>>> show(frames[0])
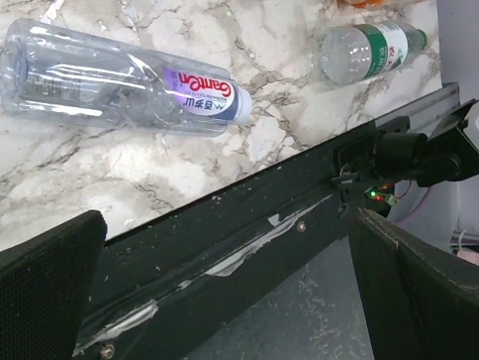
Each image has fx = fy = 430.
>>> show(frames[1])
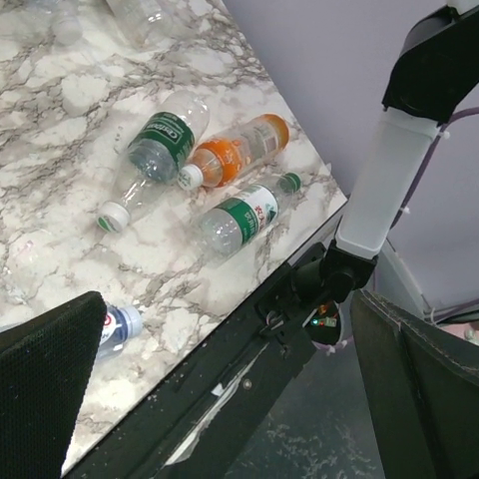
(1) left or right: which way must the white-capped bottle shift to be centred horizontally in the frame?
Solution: right
